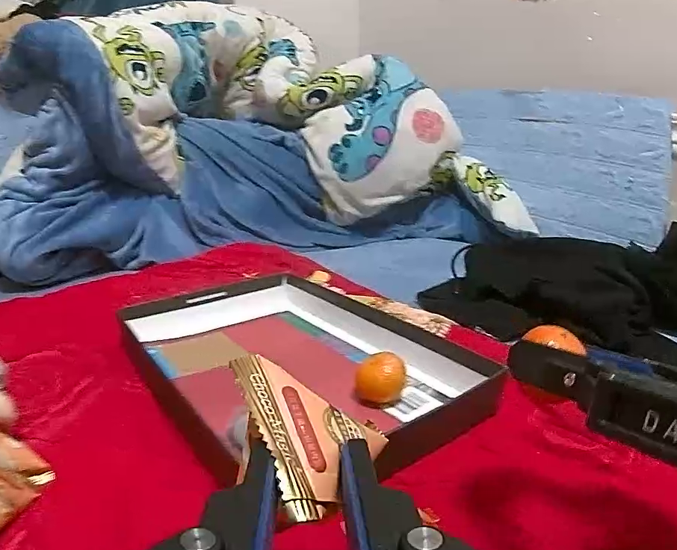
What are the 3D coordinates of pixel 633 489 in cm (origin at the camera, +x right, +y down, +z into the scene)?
(19.7, 13.2, 22.9)

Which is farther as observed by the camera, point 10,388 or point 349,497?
point 10,388

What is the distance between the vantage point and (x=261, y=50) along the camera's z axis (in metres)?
1.123

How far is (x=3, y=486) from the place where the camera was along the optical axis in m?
0.194

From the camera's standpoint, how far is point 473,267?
64.0 cm

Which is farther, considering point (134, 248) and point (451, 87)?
point (451, 87)

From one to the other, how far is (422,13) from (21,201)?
3.984 feet

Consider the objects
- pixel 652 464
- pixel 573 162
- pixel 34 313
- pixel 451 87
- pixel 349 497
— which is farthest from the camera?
pixel 451 87

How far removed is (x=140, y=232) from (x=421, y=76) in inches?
37.93

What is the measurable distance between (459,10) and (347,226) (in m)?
0.758

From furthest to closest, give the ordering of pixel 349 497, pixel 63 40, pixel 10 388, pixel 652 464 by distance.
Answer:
pixel 63 40 → pixel 10 388 → pixel 652 464 → pixel 349 497

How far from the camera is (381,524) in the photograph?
0.252ft

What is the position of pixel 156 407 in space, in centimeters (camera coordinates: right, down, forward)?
(-14.4, 10.3, 33.1)

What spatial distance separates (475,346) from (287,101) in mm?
821

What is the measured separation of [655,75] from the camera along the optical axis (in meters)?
0.738

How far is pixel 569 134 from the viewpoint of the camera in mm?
932

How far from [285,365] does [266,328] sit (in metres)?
0.088

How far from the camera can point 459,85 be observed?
1.194 m

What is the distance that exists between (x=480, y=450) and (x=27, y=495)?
0.989 ft

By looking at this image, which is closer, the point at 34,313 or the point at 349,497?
the point at 349,497

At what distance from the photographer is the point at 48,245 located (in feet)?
2.211

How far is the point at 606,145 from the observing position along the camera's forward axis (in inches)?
33.87

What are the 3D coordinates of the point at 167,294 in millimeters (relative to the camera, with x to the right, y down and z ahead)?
(-241, 25, 617)
